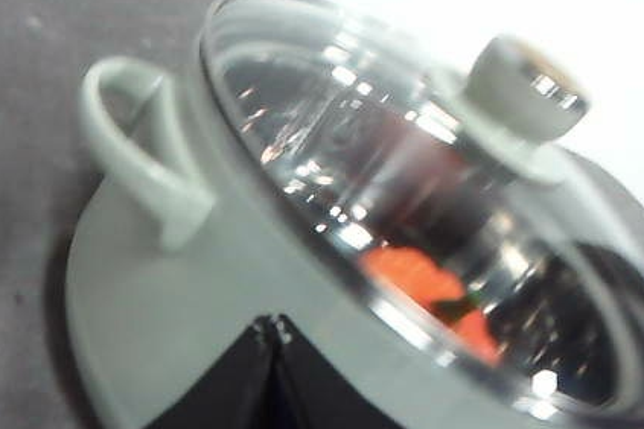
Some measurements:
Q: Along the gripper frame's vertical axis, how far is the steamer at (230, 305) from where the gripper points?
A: Down 3.5 centimetres
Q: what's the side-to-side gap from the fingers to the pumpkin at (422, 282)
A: Right 6.5 centimetres
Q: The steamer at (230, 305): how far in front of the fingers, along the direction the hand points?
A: 7.6 centimetres
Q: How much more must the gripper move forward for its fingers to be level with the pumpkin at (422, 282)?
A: 15.1 centimetres
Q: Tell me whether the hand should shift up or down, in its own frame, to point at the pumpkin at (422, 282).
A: Down
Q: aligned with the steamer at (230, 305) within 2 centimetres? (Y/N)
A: N
